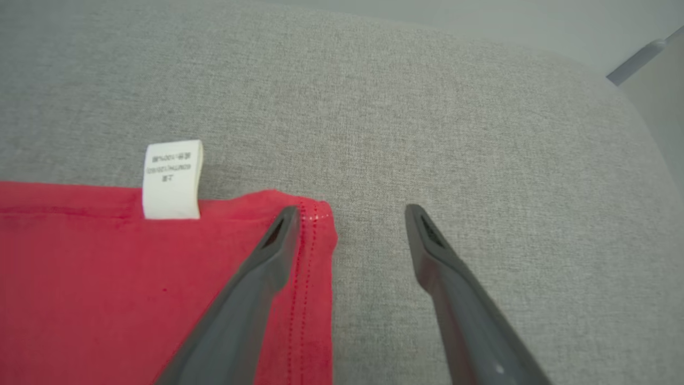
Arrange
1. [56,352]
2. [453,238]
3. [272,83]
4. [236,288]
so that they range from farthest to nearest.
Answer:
[272,83]
[453,238]
[56,352]
[236,288]

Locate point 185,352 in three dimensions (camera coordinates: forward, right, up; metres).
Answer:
(0.054, -0.032, -0.033)

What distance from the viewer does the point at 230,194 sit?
0.428 feet

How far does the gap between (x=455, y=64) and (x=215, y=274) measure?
21.5 cm

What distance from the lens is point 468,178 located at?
0.524 feet

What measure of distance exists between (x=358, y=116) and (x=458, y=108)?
2.93 inches

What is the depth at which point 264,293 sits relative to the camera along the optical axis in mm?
74

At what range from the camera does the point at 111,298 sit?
0.10 metres

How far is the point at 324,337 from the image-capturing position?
110mm

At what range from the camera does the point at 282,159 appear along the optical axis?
14.3 centimetres

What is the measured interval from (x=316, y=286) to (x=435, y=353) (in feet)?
0.21

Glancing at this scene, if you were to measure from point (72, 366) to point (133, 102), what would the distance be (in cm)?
12.6

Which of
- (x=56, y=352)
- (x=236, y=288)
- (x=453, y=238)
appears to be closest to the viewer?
(x=236, y=288)

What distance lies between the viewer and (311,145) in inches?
5.89

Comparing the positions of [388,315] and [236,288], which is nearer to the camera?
[236,288]

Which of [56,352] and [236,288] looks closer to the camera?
[236,288]

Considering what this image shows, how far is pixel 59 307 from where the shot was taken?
0.326ft

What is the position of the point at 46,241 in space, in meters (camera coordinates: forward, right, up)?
(0.107, -0.127, -0.021)

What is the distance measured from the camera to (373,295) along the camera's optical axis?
0.407 feet

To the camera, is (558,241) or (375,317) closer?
(375,317)

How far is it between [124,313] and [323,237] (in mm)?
86

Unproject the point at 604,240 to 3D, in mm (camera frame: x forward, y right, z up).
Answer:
(162, 168, -31)

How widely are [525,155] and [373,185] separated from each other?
0.11 metres
